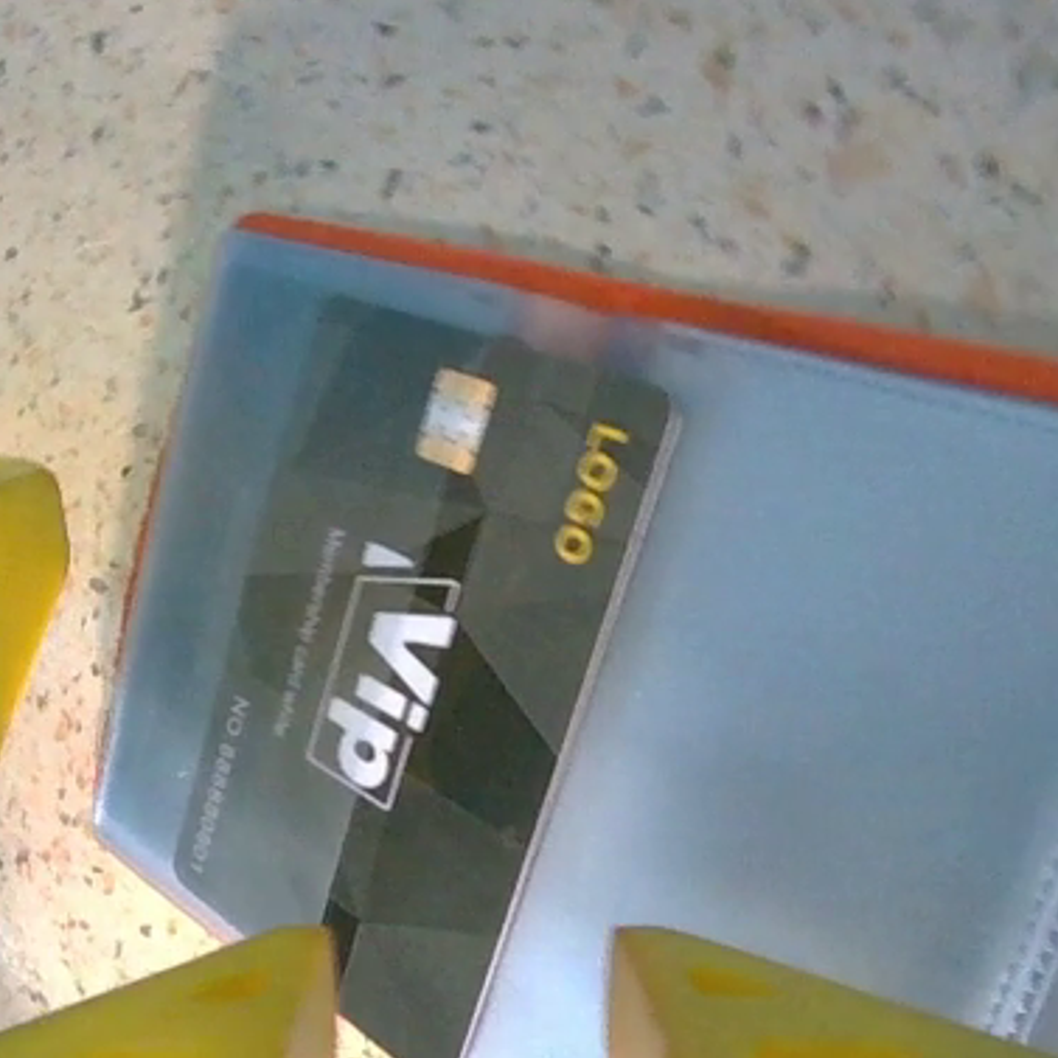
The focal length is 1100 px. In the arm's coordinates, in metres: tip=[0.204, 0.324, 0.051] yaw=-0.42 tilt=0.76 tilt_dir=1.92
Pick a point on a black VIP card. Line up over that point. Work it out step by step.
Black VIP card: at (461, 492)
Going straight down, the gripper lands at: (621, 912)
Error right in the picture ≈ -0.019 m
Error up in the picture ≈ 0.046 m
Picture right, in the arm's axes = (cos(yaw), sin(yaw)) = (cos(-0.42), sin(-0.42)) = (0.913, -0.408)
Picture up, in the arm's axes = (-sin(yaw), cos(yaw)) = (0.408, 0.913)
Move = error right × picture right + error up × picture up = -0.019 × (0.913, -0.408) + 0.046 × (0.408, 0.913) = (0.001, 0.050) m
New position = tip + move = (0.204, 0.324) + (0.001, 0.050) = (0.205, 0.374) m
Length of the move = √(0.001² + 0.050²) = 0.050 m
Lined up before moving (within 0.02 m)? 0.050 ≥ 0.02, so no
